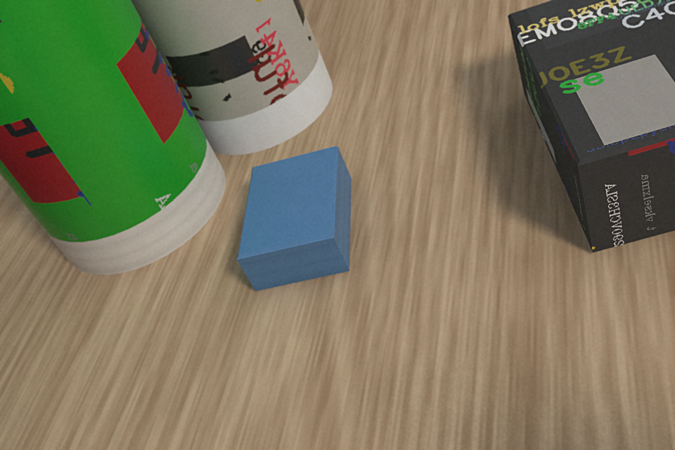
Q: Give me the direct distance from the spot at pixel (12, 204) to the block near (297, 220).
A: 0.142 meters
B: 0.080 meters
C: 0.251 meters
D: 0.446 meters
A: A
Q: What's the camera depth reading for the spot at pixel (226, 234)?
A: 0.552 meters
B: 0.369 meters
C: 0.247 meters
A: C
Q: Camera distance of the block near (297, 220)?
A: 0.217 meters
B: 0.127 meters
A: A
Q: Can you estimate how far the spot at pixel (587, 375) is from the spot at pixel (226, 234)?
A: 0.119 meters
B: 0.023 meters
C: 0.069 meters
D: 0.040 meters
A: A
